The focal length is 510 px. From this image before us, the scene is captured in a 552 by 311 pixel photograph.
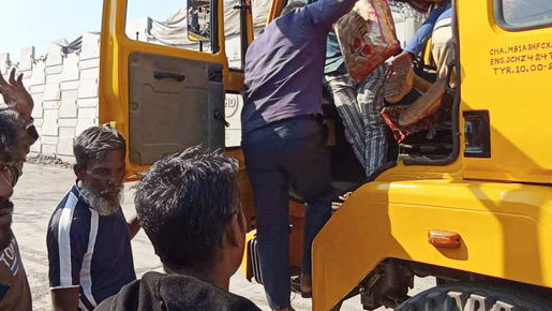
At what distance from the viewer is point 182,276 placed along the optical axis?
1.19 metres

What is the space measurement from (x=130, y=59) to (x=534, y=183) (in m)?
1.93

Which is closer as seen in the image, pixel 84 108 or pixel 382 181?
pixel 382 181

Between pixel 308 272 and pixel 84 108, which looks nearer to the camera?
pixel 308 272

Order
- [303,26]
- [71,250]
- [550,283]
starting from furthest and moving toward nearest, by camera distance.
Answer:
1. [303,26]
2. [71,250]
3. [550,283]

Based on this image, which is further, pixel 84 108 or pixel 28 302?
pixel 84 108

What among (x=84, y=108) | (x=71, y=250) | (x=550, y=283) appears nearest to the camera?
(x=550, y=283)

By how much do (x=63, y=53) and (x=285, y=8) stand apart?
15892 mm

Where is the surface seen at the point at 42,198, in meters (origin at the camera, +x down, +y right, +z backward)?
(0.95, -5.15, -10.87)

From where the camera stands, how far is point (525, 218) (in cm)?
192

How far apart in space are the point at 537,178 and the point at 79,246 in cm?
188

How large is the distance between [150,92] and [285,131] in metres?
0.78

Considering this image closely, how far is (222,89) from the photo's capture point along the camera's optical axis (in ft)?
10.4

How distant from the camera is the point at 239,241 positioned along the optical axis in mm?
1388

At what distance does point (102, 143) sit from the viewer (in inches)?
94.3

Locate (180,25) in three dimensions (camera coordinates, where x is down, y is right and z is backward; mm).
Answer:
(-2281, -1688, -8689)

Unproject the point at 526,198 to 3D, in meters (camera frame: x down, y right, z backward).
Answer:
(0.14, 0.87, -1.93)

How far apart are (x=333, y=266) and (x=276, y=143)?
655 mm

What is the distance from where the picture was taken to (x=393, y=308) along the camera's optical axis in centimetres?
255

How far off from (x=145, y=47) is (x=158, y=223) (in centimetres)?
168

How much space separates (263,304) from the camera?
15.9 feet

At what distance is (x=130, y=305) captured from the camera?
1.25 m

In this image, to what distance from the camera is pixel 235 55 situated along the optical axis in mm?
9693
